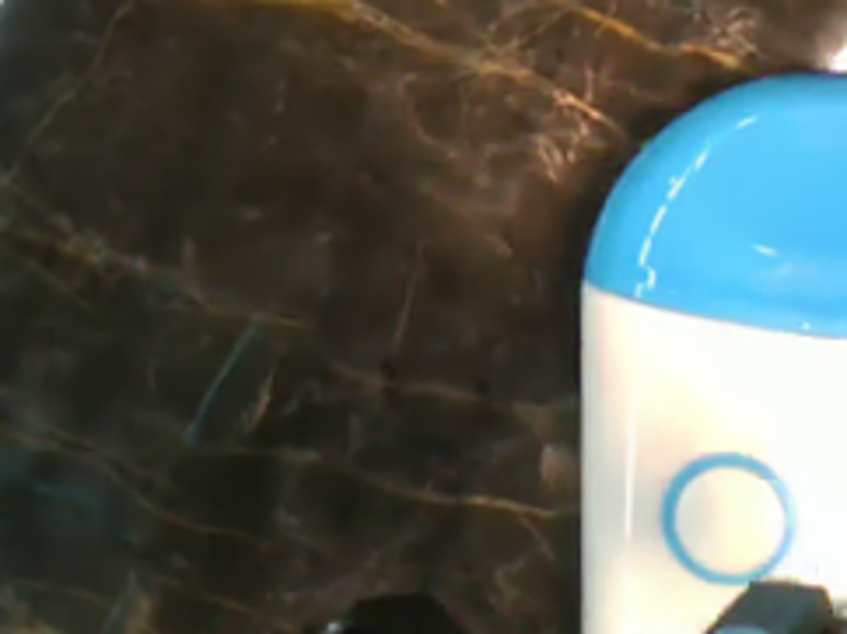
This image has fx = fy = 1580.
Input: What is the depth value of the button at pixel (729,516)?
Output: Depth: 0.315 metres.
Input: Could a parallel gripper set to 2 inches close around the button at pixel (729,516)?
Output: Yes
